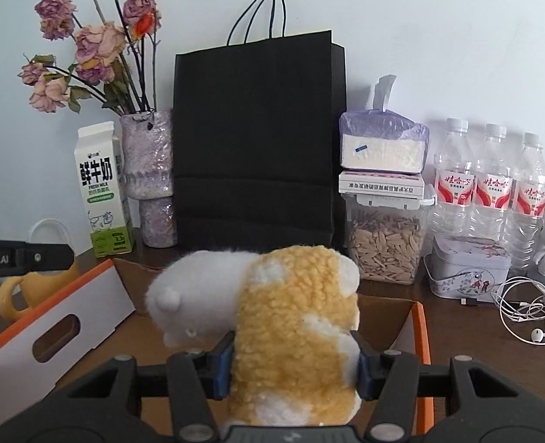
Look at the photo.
- measured distance the small tin at x=467, y=269 to the plush toy at x=293, y=330: 32.8 cm
- the small tin at x=467, y=269 depth (from camera): 34.4 cm
- camera range to the brown table at x=533, y=382: 20.4 cm
- the tissue pack at x=382, y=147 depth from viewpoint: 34.8 cm
- the plush toy at x=293, y=330 vs the surface at x=259, y=200 nearer camera: the plush toy at x=293, y=330
- nearer of the open cardboard box at x=417, y=330 and the surface at x=62, y=102: the open cardboard box at x=417, y=330
- depth reading for the surface at x=272, y=241: 45.9 cm
